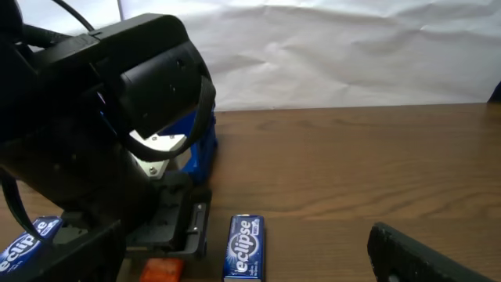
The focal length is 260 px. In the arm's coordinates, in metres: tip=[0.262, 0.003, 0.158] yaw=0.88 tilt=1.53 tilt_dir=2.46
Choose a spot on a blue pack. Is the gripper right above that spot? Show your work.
Blue pack: pixel (27, 247)
Spot straight below the gripper: below the picture
Offset right in the picture ≈ -0.252 m
Offset up in the picture ≈ 0.104 m
Picture right, in the arm's axes = (cos(yaw), sin(yaw)) = (cos(0.88), sin(0.88)) = (0.637, 0.771)
Picture up, in the arm's axes = (-sin(yaw), cos(yaw)) = (-0.771, 0.637)
Move = offset right * picture right + offset up * picture up = -0.252 * (0.637, 0.771) + 0.104 * (-0.771, 0.637) = (-0.241, -0.128) m
New position = tip + move = (0.262, 0.003) + (-0.241, -0.128) = (0.021, -0.125) m
Distance to move = sqrt((-0.241)^2 + (-0.128)^2) = 0.273 m
Lined up (within 0.02 m)? 0.273 >= 0.02, so no
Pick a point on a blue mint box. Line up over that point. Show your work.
Blue mint box: pixel (244, 262)
Spot straight below the gripper: below the picture
Offset right in the picture ≈ -0.016 m
Offset up in the picture ≈ 0.082 m
Picture right, in the arm's axes = (cos(yaw), sin(yaw)) = (cos(0.88), sin(0.88)) = (0.637, 0.771)
Picture up, in the arm's axes = (-sin(yaw), cos(yaw)) = (-0.771, 0.637)
Move = offset right * picture right + offset up * picture up = -0.016 * (0.637, 0.771) + 0.082 * (-0.771, 0.637) = (-0.073, 0.040) m
New position = tip + move = (0.262, 0.003) + (-0.073, 0.040) = (0.189, 0.043) m
Distance to move = sqrt((-0.073)^2 + 0.040^2) = 0.083 m
Lined up already (within 0.02 m)? 0.083 >= 0.02, so no
